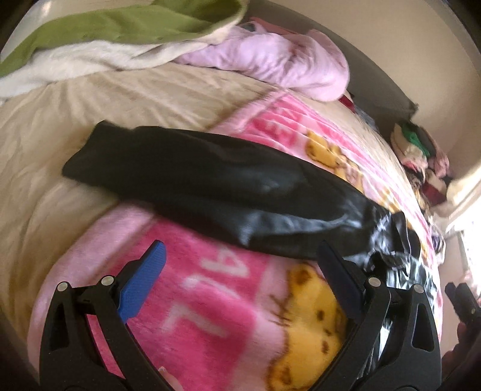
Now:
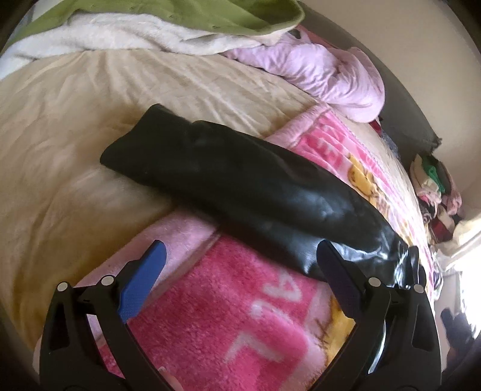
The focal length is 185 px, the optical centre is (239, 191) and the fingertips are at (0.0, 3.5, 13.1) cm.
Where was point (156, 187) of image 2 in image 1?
[105, 188]
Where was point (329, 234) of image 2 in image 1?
[274, 207]
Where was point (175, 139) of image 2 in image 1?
[118, 147]
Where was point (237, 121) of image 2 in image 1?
[179, 120]
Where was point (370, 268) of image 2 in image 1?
[334, 237]
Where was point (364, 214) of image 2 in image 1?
[321, 184]
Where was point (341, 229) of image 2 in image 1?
[290, 200]
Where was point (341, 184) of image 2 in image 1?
[290, 158]
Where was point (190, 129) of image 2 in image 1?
[130, 136]
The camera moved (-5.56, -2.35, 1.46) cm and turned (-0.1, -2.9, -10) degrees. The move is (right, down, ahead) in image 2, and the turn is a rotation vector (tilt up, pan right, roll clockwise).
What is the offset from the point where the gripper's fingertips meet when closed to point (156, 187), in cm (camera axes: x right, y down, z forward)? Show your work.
Match in image 1: (105, 188)
Lens distortion: too large to triangulate
Depth by eye ≈ 13.8 cm
Right of the camera ≈ -6.7 cm
Down from the camera ≈ -0.3 cm
Offset = (right, down, depth) - fingertips = (-6.7, -0.3, 13.8) - (0.0, 3.5, 13.1) = (-6.7, -3.8, 0.7) cm
Between the fingers? no
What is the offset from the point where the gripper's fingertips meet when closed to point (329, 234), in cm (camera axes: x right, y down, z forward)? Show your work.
Match in image 1: (274, 207)
Lens distortion: too large to triangulate
Depth by eye ≈ 17.7 cm
Right of the camera ≈ 9.5 cm
Down from the camera ≈ 4.5 cm
Offset = (right, down, depth) - fingertips = (9.5, 4.5, 17.7) - (0.0, 3.5, 13.1) = (9.5, 1.0, 4.6) cm
Between the fingers? no
